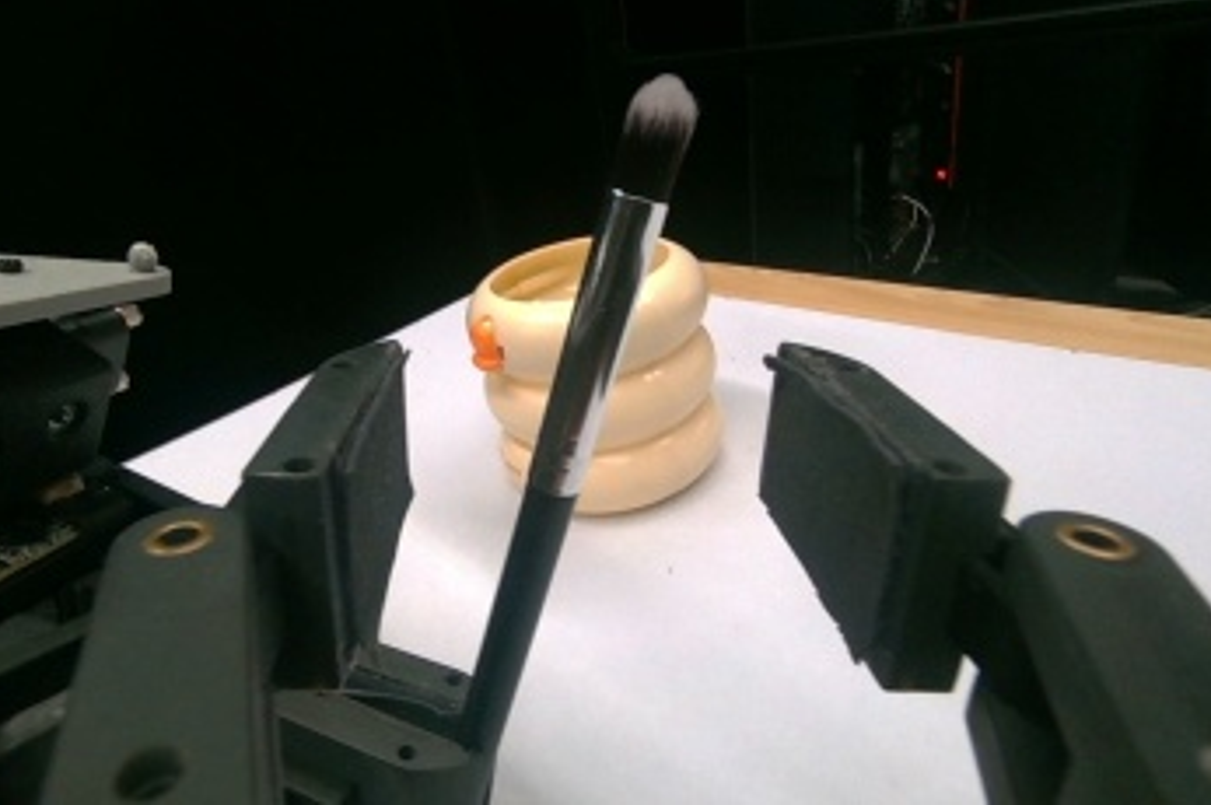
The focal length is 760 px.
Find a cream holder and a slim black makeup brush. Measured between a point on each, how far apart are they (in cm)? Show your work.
Cream holder: pixel (666, 418), depth ≈ 30.6 cm
Slim black makeup brush: pixel (659, 113), depth ≈ 8.8 cm
Difference across the image ≈ 6.1 cm
Depth difference = 30.6 - 8.8 = 21.8 cm
Distance = √(difference across the image² + depth difference²) = √(6.1² + 21.8²) = 22.6 cm
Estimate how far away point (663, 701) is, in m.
0.237
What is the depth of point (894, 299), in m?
0.498
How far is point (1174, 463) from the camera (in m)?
0.282
